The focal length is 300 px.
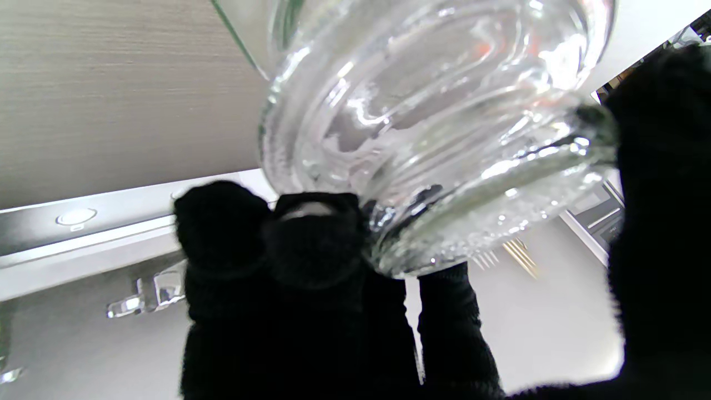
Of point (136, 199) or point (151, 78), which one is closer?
point (151, 78)

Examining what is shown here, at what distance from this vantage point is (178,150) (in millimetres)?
323

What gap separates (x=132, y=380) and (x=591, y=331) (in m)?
0.598

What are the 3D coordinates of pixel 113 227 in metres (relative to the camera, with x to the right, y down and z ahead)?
(-0.267, 0.032, 0.322)

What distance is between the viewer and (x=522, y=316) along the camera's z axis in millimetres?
430

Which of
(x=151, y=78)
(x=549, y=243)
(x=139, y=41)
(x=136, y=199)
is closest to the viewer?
(x=139, y=41)

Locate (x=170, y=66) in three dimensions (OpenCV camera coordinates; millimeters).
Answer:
(-148, -100, 231)

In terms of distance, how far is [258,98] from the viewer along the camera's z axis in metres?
0.301

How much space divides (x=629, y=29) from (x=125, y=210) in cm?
77.1

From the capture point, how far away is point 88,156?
28.0 centimetres

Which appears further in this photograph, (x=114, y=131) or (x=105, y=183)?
(x=105, y=183)

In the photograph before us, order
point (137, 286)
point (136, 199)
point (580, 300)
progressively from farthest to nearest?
point (580, 300) → point (136, 199) → point (137, 286)

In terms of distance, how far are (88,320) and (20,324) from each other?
49mm

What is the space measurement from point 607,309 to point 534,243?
0.169 m

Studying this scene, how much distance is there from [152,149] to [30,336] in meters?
0.189

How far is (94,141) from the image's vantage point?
0.876ft

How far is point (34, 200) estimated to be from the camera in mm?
301

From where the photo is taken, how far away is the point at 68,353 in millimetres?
252

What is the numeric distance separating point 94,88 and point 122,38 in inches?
2.05

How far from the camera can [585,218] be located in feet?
2.313

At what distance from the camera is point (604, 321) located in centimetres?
49.9

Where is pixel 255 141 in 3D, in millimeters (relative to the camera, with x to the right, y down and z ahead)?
(-129, -67, 365)

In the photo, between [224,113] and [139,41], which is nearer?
[139,41]
